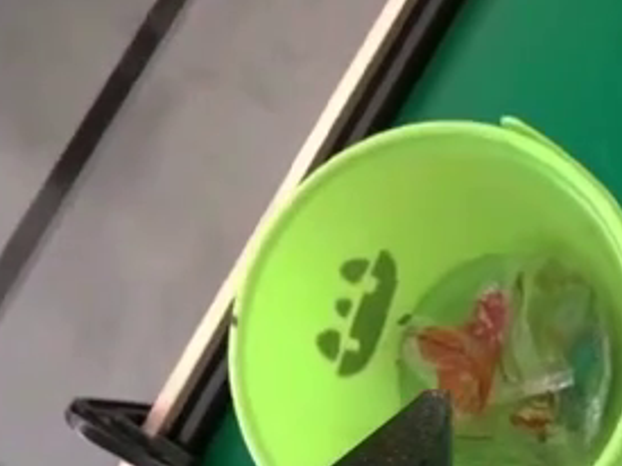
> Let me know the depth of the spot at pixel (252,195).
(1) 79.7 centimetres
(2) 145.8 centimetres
(2) 145.8 centimetres
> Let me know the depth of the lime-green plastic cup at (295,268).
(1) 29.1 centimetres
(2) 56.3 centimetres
(1) 29.1 centimetres
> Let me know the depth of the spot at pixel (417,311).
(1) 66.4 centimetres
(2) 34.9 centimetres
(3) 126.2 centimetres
(2) 34.9 centimetres
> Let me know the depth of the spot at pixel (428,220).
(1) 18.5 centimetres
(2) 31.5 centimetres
(2) 31.5 centimetres
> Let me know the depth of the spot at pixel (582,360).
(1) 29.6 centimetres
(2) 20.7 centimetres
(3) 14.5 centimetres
(1) 29.6 centimetres
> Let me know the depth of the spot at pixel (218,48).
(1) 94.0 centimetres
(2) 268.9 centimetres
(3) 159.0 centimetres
(3) 159.0 centimetres
